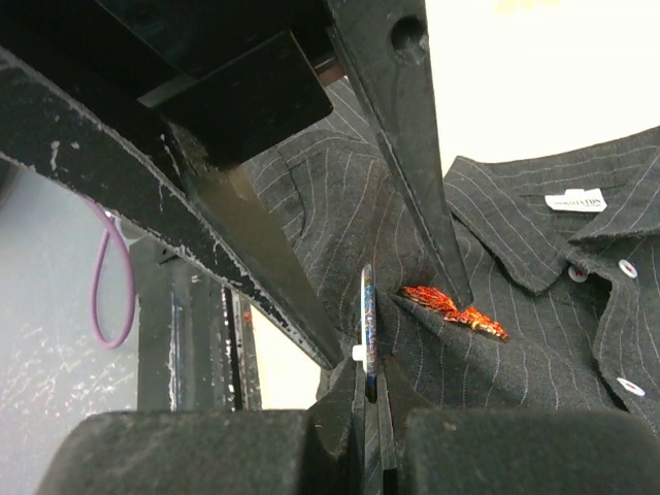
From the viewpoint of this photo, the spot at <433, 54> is 38.3 cm away.
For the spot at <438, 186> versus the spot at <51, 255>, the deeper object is the spot at <51, 255>.
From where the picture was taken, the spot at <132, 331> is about 46.8 cm away.
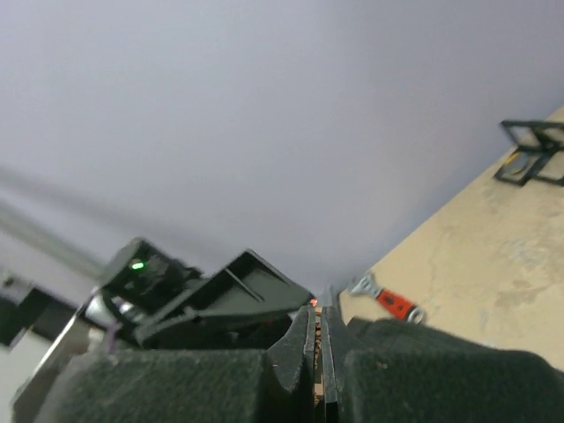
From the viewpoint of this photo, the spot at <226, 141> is 74.4 cm away.
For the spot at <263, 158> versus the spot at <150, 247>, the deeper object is the spot at <263, 158>.
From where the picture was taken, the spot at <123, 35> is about 66.3 cm away.
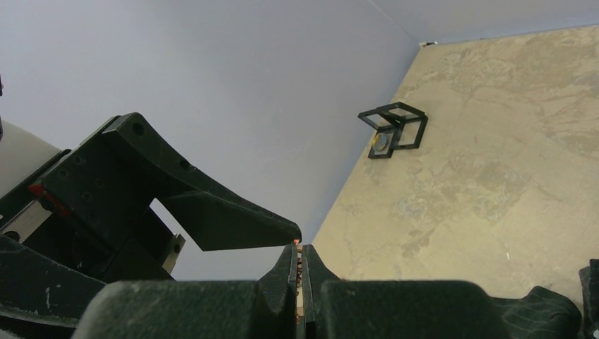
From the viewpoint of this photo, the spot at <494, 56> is 52.8 cm away.
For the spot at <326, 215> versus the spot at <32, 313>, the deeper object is the spot at <326, 215>.
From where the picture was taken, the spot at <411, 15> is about 65.3 cm away.
